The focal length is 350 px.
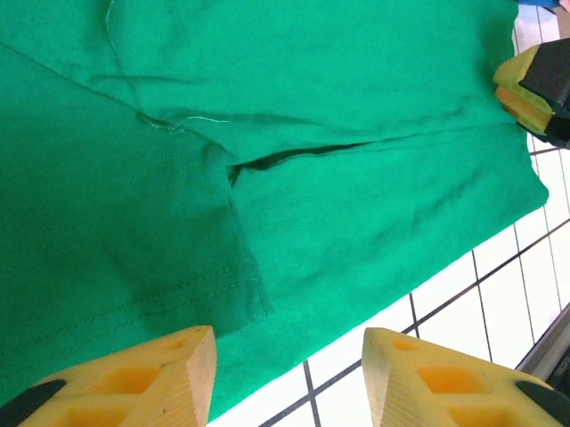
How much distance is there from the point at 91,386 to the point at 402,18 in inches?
11.50

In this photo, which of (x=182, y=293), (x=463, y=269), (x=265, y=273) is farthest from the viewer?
(x=463, y=269)

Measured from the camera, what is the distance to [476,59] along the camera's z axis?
327 millimetres

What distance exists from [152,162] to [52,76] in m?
0.043

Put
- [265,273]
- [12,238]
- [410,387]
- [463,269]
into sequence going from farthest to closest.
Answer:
[463,269] > [265,273] > [12,238] > [410,387]

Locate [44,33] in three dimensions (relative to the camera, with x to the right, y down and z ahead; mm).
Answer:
(-82, -62, 119)

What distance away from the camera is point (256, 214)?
16.6 centimetres

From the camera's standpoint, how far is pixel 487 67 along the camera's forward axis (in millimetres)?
340

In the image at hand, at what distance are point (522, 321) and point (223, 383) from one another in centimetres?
34.1

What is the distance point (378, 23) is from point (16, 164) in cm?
22.9

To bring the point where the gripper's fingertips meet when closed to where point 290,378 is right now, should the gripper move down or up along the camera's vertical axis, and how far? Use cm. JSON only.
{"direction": "down", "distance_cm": 4.7}

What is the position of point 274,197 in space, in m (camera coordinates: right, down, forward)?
(-0.004, -0.009, 0.173)

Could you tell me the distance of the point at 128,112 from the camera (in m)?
0.133

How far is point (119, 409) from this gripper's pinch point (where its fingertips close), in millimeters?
46

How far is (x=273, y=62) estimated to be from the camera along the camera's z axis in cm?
18.0

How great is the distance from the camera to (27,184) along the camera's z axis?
0.377 feet

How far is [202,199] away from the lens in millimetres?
149

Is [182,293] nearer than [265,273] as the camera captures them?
Yes

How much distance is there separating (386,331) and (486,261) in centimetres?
28.0

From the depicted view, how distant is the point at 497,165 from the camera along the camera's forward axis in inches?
13.10

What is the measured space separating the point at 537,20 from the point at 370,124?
1.382ft

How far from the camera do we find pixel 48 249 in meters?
0.117

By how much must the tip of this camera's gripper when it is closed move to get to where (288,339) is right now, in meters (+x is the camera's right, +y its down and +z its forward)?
(0.001, 0.026, 0.077)

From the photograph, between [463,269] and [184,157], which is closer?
[184,157]

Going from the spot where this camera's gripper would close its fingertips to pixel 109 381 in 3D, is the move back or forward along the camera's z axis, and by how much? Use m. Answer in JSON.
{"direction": "back", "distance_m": 0.025}

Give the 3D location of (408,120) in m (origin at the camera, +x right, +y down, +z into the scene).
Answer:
(0.089, -0.068, 0.249)
